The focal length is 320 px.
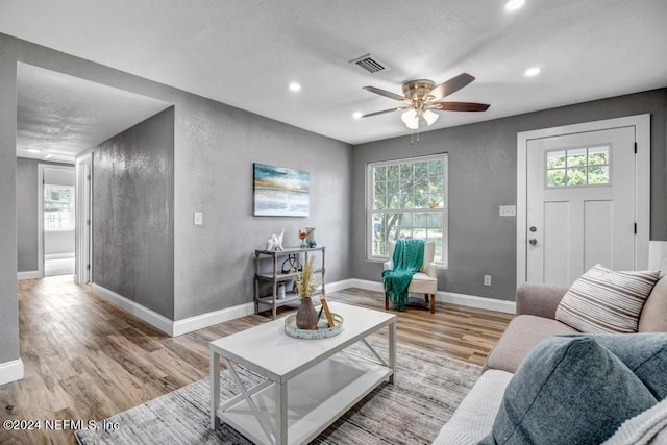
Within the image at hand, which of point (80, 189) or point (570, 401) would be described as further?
point (80, 189)

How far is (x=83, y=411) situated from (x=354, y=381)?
5.30 feet

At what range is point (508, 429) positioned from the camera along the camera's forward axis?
73cm

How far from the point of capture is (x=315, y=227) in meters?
4.76

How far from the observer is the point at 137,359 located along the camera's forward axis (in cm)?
262

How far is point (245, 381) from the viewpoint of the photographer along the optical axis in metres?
2.24

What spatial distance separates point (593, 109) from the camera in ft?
11.3

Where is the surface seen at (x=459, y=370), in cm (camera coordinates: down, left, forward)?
(110, -94, 242)

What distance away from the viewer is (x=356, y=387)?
76.5 inches

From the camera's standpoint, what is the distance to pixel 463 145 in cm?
431

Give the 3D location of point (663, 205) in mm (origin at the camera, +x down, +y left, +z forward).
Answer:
(-158, -3130, 3082)

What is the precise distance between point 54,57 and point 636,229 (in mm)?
5305

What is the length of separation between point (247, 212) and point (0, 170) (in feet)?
6.77

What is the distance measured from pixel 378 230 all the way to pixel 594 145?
290 centimetres

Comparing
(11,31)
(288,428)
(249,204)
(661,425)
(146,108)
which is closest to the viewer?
(661,425)

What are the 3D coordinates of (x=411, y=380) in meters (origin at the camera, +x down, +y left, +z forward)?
(1.10, -0.54, 2.25)

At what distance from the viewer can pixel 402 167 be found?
16.3 feet

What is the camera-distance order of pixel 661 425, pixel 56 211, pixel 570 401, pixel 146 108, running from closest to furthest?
1. pixel 661 425
2. pixel 570 401
3. pixel 146 108
4. pixel 56 211

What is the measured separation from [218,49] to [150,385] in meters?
2.43

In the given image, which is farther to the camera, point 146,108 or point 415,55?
point 146,108

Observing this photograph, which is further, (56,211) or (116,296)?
(56,211)

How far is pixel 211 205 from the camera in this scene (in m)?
3.47

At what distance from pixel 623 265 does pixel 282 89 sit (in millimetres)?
3854
